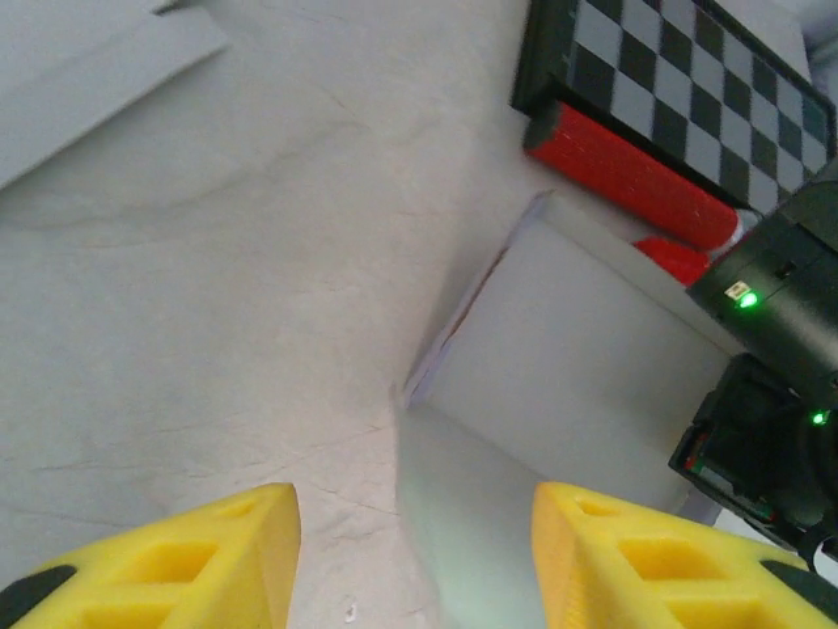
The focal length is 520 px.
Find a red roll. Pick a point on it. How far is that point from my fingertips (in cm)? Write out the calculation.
Where the fingertips would meet: pixel (415, 510), depth ≈ 9.3 cm
Red roll: pixel (629, 168), depth ≈ 36.6 cm
Forward = object depth - fingertip depth = 36.6 - 9.3 = 27.3 cm
Right of the fingertips ≈ 15.5 cm
Down from the fingertips ≈ -14.1 cm
Straight-line distance = √(forward² + right² + down²) = √(27.3² + 15.5² + (-14.1)²) = 34.4 cm
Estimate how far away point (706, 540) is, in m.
0.07
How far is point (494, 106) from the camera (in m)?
0.36
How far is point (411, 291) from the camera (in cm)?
30.8
